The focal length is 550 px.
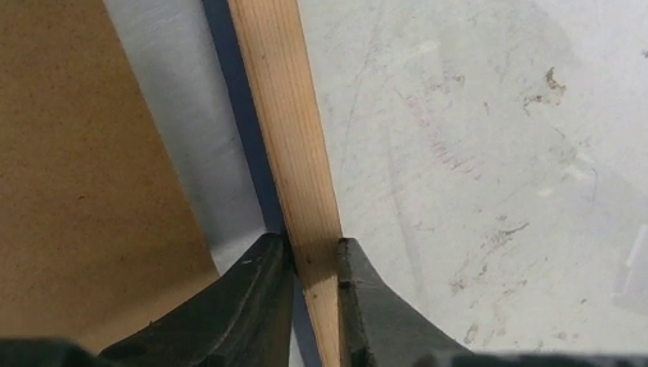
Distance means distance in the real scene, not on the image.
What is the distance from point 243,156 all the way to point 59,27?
54 mm

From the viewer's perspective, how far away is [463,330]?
0.232 m

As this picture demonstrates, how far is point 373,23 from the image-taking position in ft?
0.502

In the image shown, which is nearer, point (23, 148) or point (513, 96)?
point (23, 148)

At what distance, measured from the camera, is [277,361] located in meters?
0.111

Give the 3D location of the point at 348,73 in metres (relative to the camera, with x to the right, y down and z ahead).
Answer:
(0.007, -0.031, 0.155)

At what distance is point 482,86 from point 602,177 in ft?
0.310

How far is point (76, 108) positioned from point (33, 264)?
0.039 metres

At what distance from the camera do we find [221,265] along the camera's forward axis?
0.521 feet

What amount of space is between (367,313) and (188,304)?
0.100 feet

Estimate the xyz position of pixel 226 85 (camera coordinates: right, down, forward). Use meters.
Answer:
(-0.024, -0.024, 0.138)

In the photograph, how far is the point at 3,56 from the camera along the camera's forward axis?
0.110m

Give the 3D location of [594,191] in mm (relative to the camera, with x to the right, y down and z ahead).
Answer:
(119, 3, 240)

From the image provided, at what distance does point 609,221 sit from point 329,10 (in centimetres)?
18.4

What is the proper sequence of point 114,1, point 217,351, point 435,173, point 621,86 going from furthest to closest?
point 621,86, point 435,173, point 114,1, point 217,351

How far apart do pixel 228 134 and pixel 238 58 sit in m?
0.020

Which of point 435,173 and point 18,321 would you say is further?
point 435,173

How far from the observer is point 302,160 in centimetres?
13.9

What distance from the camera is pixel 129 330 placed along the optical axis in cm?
15.0

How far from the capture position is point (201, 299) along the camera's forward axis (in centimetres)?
9.7

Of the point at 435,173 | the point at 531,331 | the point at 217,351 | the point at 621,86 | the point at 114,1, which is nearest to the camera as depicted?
the point at 217,351

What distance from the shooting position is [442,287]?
214 mm

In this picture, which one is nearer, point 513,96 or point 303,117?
point 303,117
